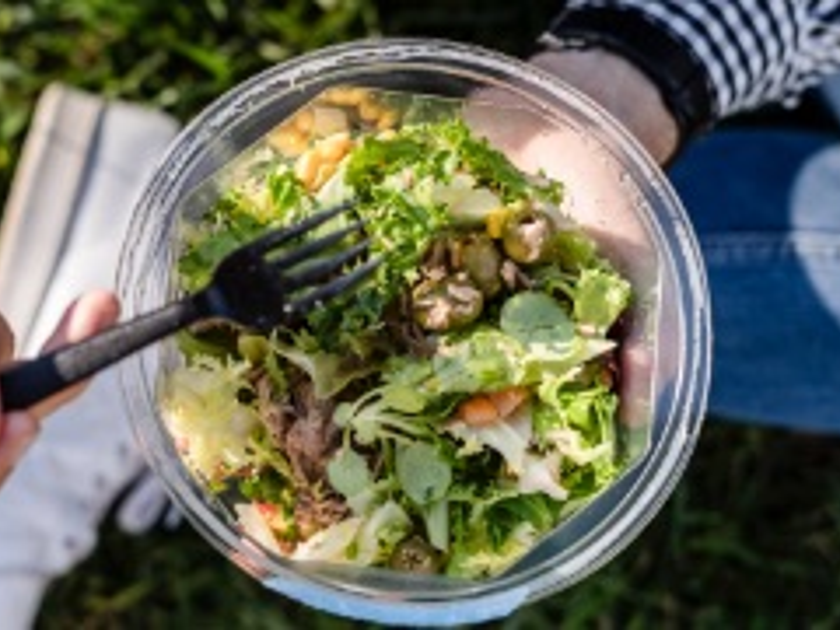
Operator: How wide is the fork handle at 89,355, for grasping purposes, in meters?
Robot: 0.010 m.
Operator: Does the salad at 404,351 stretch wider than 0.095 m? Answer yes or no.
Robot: Yes.
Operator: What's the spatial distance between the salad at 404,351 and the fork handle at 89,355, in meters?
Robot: 0.106 m.
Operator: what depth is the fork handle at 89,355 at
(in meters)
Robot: 0.851 m.
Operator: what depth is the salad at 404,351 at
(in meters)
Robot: 0.896 m.
